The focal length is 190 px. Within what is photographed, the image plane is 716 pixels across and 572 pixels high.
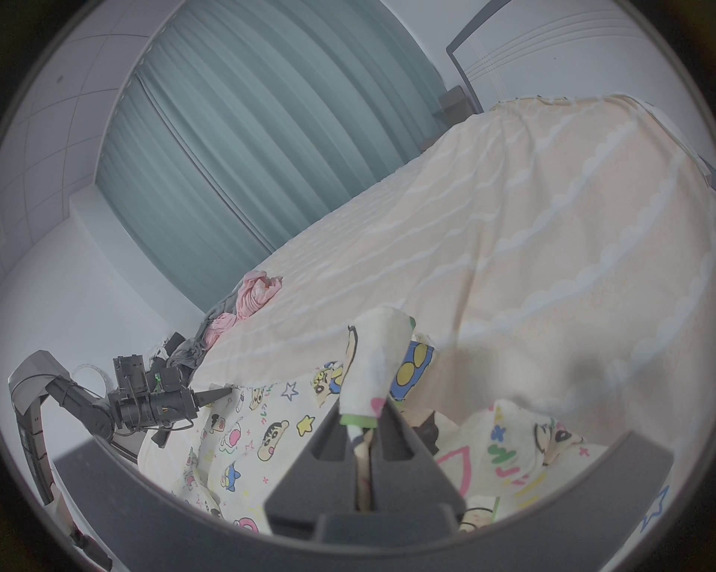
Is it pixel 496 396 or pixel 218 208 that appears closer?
pixel 496 396

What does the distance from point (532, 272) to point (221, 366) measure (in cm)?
64.5

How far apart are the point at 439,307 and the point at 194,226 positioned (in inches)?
83.80

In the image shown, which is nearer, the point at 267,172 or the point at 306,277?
the point at 306,277

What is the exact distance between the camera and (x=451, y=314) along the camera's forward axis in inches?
6.32

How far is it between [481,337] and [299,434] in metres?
0.197

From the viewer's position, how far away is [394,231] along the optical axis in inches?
14.33

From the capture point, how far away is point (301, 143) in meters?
1.063

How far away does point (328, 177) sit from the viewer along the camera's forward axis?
121.0 centimetres

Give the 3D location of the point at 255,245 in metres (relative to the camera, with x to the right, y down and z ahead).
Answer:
(-0.899, -0.356, 1.548)

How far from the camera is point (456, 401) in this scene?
11.5 centimetres

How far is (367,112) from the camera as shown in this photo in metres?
0.937

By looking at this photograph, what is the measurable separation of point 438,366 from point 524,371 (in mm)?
63

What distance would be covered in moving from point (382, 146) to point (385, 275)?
1188 millimetres

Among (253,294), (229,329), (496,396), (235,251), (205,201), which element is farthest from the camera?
(235,251)

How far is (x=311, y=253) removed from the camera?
2.159 feet

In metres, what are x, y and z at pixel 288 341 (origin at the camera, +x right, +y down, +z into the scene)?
(-0.120, 0.094, 0.315)

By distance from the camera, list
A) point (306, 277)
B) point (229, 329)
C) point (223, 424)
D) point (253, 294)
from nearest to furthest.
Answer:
point (223, 424), point (306, 277), point (253, 294), point (229, 329)

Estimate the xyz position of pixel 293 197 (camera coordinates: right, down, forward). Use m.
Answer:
(-0.475, -0.651, 1.300)

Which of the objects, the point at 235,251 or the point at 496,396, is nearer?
the point at 496,396

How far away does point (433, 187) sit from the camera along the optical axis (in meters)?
0.374

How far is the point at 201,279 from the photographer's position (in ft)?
5.962

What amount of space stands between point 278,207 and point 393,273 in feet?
4.546
